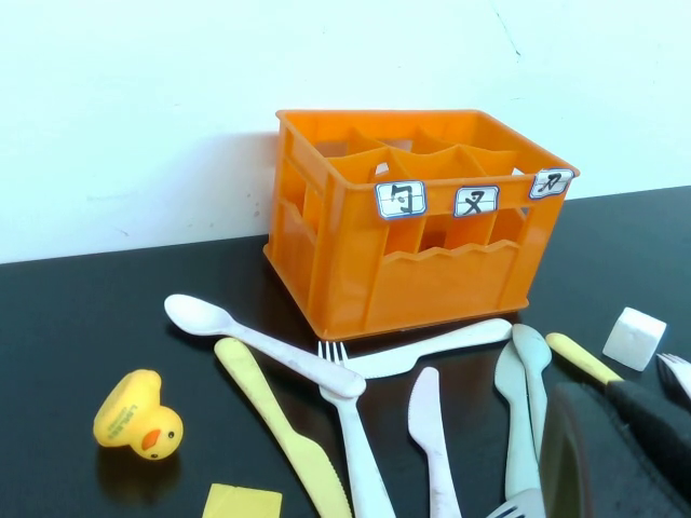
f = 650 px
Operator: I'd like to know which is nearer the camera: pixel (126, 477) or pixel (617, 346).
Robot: pixel (126, 477)
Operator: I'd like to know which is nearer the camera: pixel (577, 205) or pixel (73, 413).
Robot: pixel (73, 413)
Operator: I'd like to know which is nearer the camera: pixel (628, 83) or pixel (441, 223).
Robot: pixel (441, 223)
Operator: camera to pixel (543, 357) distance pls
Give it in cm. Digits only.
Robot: 51.2
